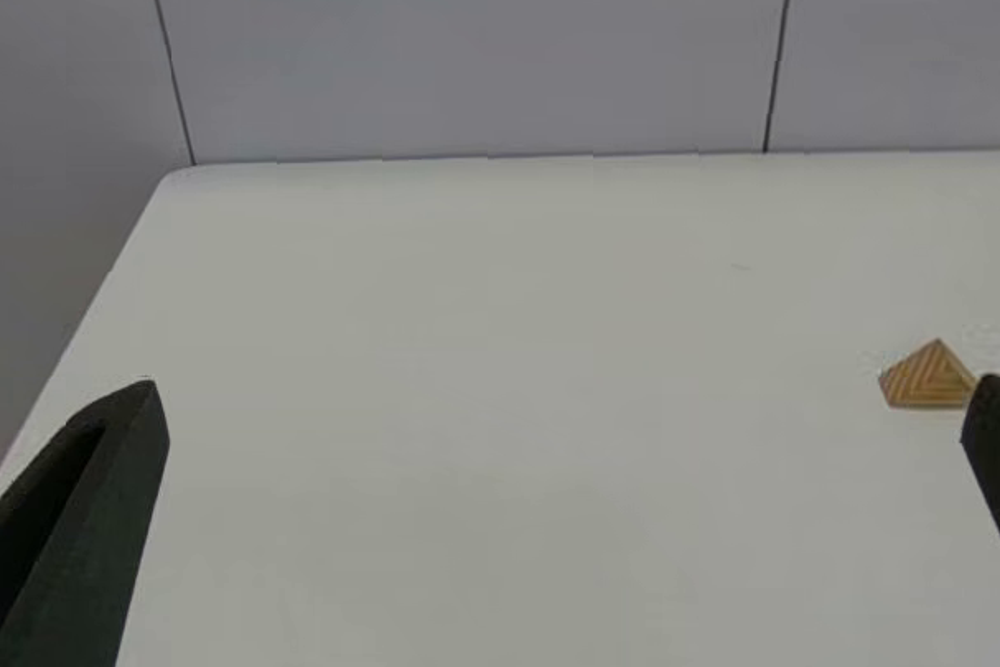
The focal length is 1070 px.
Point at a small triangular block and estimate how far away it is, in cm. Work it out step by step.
Position in the image: (923, 382)
Endpoints: (894, 407), (961, 364)
Apparent span = √((961 - 894)² + (407 - 364)²) = 80 px
Actual span ≈ 3.7 cm
Depth = focal length × actual span / apparent span = 1070 × 3.7 / 80 = 49.5 cm
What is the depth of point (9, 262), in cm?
80.6
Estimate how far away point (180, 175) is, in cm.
72.1
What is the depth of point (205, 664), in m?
0.405
